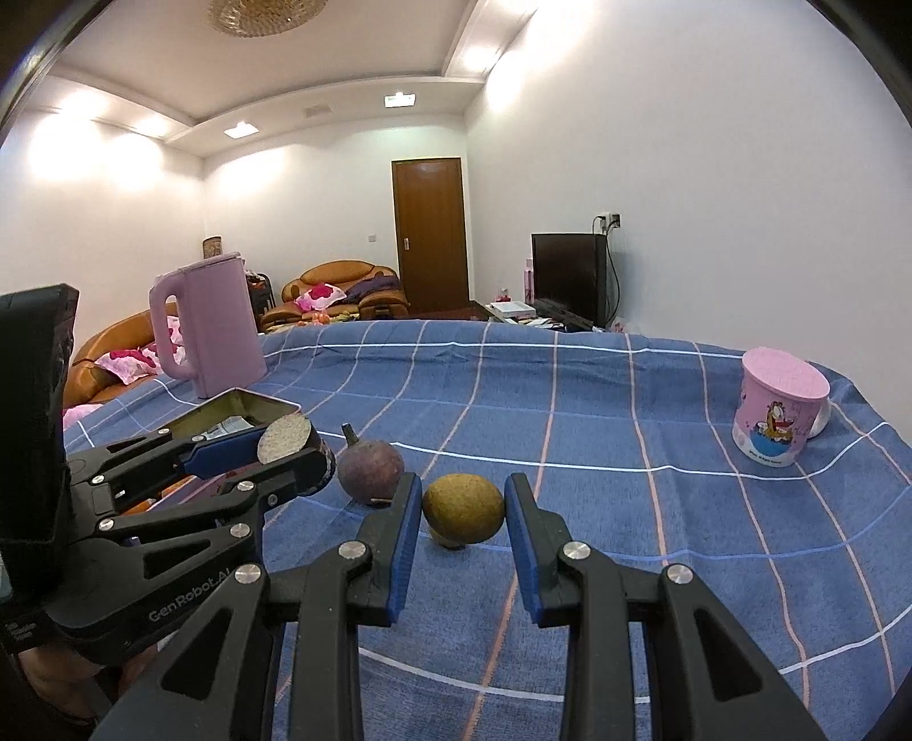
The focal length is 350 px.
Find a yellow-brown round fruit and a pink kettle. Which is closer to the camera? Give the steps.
Yellow-brown round fruit: at (463, 508), depth ≈ 11.1 cm
Pink kettle: at (208, 330), depth ≈ 42.3 cm
Depths: 11.1 < 42.3
Answer: yellow-brown round fruit
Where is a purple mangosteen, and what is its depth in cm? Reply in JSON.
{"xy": [371, 469], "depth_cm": 22.6}
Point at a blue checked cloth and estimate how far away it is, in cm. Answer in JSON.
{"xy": [570, 399], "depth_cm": 36.6}
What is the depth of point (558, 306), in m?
1.884
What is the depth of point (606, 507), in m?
0.219
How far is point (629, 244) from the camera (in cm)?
137.0
